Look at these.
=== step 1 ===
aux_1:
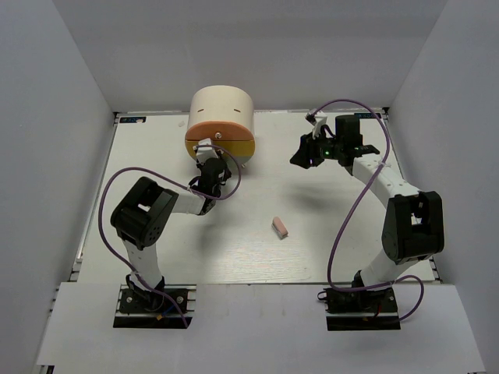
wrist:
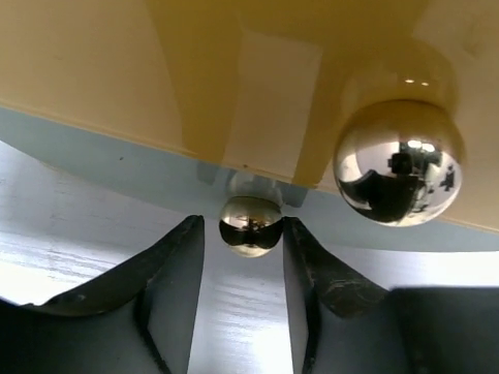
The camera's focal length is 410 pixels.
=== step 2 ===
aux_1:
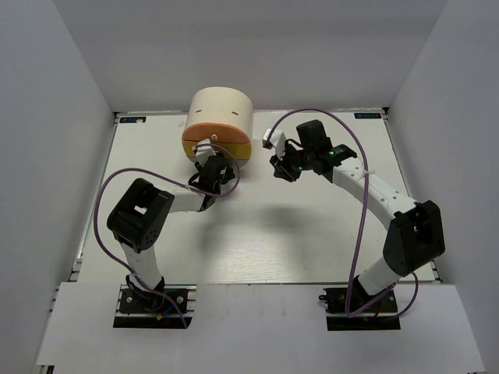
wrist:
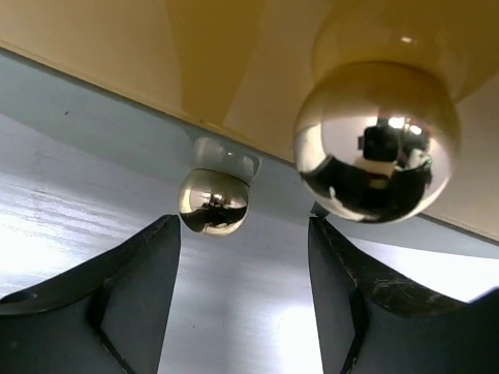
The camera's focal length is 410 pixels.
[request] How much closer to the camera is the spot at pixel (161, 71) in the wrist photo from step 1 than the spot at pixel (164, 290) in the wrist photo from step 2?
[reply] 4.5 cm
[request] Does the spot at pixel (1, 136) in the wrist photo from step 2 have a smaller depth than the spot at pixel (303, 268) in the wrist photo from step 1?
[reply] no
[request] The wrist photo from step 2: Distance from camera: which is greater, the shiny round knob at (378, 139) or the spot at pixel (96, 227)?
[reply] the spot at pixel (96, 227)
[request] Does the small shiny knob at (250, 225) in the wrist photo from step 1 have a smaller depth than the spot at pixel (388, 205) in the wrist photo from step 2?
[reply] no
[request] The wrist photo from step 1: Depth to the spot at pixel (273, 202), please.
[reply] 13.6 cm
